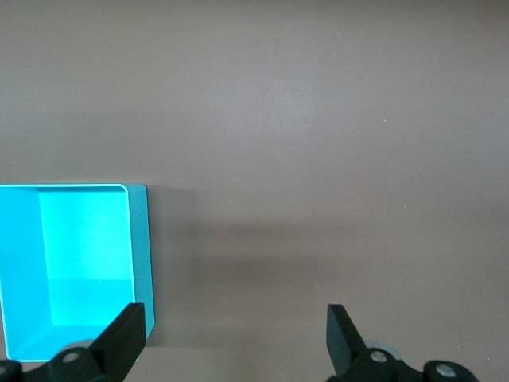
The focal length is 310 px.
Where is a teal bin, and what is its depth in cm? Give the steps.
Pixel: (75, 242)
Edge pixels: (75, 184), (77, 340)
Apparent span = √((77 - 75)² + (340 - 184)²) = 156 px
True span ≈ 31.4 cm
Distance = focal length · true span / apparent span = 310 · 31.4 / 156 = 62.4 cm
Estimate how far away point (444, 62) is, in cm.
54.7
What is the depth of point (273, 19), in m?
0.547
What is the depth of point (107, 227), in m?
0.614
